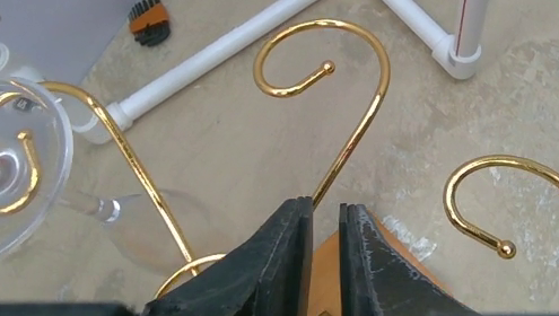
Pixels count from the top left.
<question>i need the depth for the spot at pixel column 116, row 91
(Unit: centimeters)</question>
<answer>62</answer>
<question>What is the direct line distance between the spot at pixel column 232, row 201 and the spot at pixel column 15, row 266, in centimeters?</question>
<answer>24</answer>
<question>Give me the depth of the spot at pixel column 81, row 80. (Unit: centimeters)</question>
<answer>64</answer>
